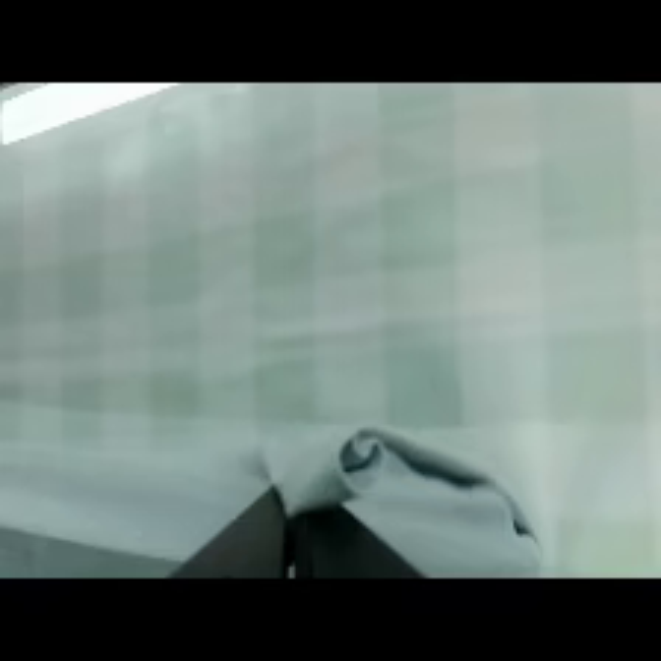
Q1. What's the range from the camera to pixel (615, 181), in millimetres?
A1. 300mm.

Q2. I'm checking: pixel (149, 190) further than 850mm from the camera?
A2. No.

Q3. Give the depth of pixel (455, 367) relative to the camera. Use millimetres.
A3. 332mm.

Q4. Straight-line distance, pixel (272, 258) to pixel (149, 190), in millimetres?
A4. 108mm.

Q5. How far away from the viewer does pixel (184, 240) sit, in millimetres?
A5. 421mm.

